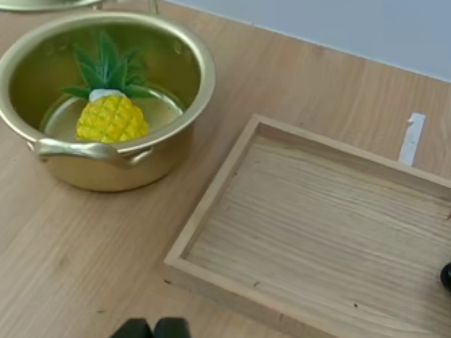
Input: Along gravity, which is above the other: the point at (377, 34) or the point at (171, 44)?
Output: the point at (171, 44)
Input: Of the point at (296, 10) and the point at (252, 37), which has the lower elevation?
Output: the point at (252, 37)
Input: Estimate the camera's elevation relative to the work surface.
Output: 32.7 centimeters
